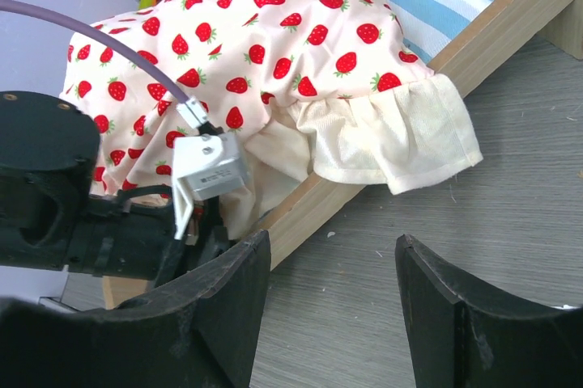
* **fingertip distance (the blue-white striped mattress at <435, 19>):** 229 mm.
